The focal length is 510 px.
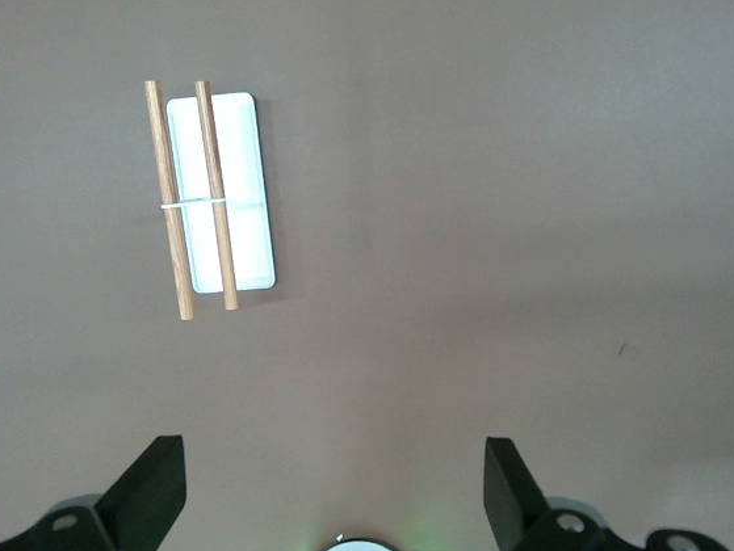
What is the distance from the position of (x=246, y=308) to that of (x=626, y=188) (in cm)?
50.8

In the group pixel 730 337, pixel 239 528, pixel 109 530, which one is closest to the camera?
pixel 109 530

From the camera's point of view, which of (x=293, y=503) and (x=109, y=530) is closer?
(x=109, y=530)

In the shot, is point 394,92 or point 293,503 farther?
point 293,503

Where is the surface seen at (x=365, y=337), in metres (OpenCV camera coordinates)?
(-0.002, 0.082, 0.671)

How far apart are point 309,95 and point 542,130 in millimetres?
288

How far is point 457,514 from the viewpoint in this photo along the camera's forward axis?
2.353 feet

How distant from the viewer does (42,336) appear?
0.67 m

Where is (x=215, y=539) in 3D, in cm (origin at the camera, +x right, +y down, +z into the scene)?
(-21.8, 38.1, 72.7)

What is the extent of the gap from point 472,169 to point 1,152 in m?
0.59

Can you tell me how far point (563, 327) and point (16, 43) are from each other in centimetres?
76.7

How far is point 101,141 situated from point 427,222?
0.42 m

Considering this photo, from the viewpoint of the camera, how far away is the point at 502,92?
24.16 inches

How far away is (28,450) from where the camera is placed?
2.310 feet

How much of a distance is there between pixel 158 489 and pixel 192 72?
0.59 meters

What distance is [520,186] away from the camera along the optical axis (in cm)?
63.4

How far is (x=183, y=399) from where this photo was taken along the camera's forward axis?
2.261ft

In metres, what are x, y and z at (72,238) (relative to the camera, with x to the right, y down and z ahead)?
(-0.378, -0.048, 0.650)

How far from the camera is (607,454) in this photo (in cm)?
69.9

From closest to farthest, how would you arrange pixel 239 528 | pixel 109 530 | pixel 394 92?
pixel 109 530 < pixel 394 92 < pixel 239 528

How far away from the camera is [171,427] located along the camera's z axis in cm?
69.6

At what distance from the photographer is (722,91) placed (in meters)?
0.61

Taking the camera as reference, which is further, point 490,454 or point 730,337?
point 730,337
